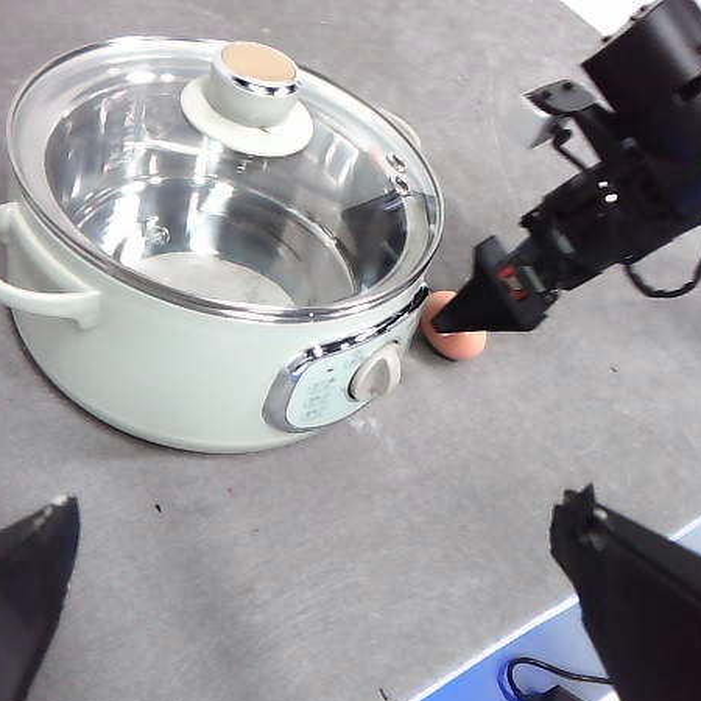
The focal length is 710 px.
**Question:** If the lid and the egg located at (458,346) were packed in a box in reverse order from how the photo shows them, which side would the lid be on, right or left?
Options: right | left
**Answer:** right

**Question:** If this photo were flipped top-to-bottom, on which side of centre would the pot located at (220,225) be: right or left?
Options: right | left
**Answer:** left

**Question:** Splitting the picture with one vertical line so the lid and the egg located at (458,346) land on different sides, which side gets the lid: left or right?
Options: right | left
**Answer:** left

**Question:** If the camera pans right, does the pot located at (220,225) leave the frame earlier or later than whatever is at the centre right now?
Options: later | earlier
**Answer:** earlier

